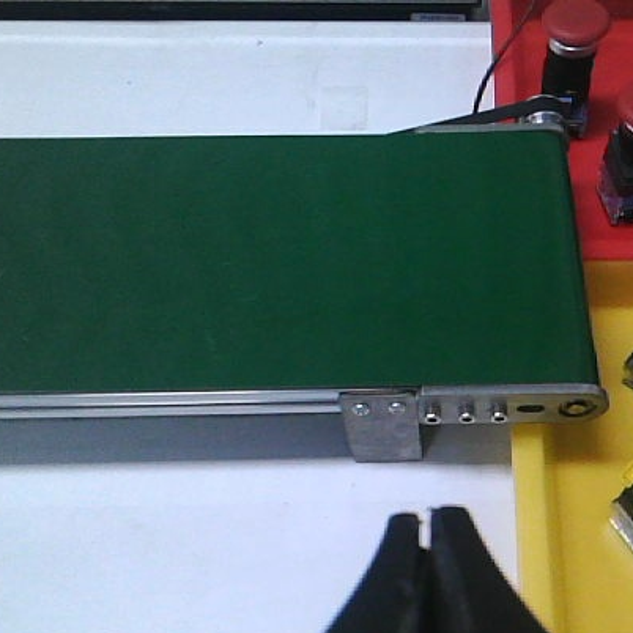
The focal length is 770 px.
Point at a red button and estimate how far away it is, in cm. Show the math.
Position in the image: (573, 32)
Opposite edges: (542, 23), (610, 23)
Size in the image = 610 - 542 = 68 px
Physical size ≈ 3.7 cm
Distance from the camera = focal length · physical size / size in the image = 770 · 3.7 / 68 = 41.9 cm
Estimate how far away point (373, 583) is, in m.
0.09
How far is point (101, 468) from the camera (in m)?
0.39
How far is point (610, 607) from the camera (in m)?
0.35
